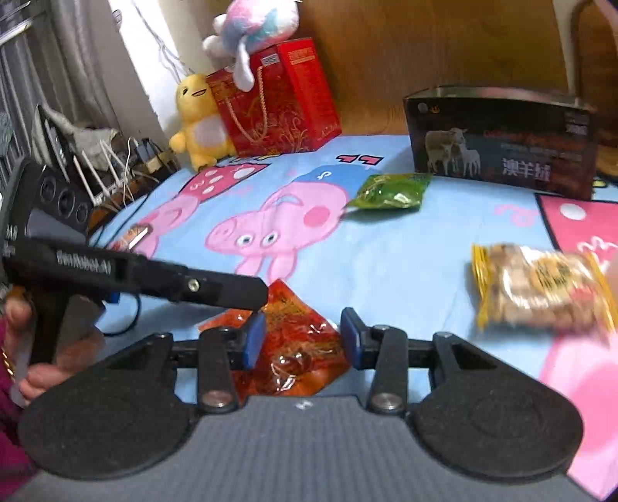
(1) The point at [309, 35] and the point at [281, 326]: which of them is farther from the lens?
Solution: point at [309, 35]
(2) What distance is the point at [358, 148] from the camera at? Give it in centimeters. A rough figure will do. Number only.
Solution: 39
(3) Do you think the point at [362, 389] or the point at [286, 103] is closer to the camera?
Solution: point at [362, 389]
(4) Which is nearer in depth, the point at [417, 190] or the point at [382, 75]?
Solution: point at [417, 190]
